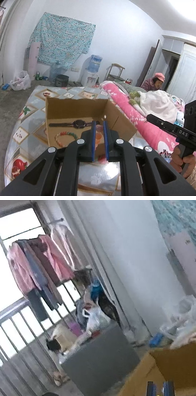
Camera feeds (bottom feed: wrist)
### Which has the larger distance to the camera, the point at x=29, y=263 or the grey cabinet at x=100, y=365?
point at x=29, y=263

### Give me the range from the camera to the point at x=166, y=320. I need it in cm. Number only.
186.7

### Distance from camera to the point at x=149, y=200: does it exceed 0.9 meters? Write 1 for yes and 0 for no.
1

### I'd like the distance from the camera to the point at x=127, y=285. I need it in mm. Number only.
1982

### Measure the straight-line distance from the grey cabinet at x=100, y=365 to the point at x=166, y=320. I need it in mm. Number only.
712

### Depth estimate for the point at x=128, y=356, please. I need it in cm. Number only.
167.5

